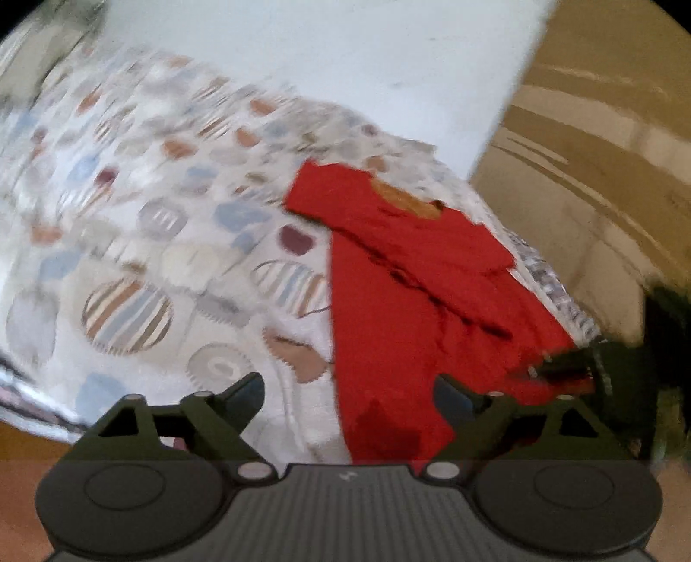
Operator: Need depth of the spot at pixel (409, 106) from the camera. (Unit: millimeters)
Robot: 1401 mm
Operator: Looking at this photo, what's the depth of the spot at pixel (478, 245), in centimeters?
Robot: 55.7 cm
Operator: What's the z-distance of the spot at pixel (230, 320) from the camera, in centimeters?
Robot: 24.7 cm
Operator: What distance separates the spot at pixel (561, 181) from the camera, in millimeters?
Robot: 1032 mm
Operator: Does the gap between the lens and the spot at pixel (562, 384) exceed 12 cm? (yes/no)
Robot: yes
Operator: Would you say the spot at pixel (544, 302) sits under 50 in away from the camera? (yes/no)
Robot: yes
